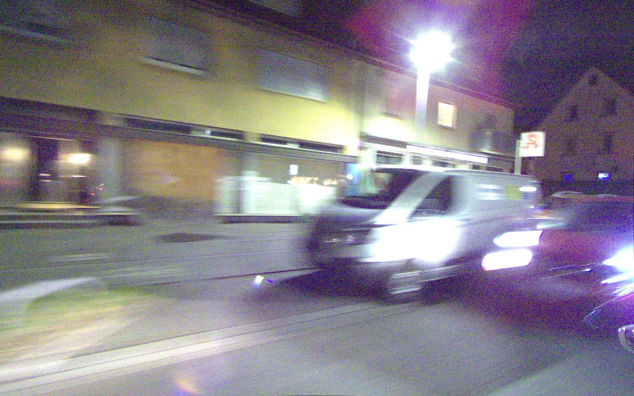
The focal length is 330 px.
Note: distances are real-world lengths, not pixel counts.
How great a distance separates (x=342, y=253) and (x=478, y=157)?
17.3m

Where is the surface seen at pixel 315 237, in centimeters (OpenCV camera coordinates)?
(-6, 52, 480)

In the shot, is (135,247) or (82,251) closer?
(82,251)

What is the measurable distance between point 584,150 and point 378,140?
991 inches

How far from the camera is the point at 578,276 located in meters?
3.78

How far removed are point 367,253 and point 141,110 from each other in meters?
9.17

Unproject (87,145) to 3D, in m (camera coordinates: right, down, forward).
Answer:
(-10.37, -2.35, 14.52)

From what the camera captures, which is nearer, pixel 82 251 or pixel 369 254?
pixel 369 254

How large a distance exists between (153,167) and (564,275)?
1011 cm

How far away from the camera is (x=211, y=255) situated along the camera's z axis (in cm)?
646

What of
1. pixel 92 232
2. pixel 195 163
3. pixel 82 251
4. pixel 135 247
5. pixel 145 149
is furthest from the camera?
pixel 195 163

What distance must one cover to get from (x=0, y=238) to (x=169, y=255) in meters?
3.96

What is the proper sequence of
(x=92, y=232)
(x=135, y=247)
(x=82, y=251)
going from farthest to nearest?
(x=92, y=232), (x=135, y=247), (x=82, y=251)

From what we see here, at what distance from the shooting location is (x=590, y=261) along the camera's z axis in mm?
3735

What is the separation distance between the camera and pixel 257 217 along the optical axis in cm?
1166

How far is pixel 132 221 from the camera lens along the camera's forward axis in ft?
31.6

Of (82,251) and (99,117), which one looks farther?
(99,117)

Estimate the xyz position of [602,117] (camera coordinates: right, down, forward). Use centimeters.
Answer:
(2426, -685, 2787)

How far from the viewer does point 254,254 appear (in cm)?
672

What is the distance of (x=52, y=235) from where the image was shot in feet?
24.9

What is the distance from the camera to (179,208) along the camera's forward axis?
10296 millimetres

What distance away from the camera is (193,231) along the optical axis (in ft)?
29.6

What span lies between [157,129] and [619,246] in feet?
37.7
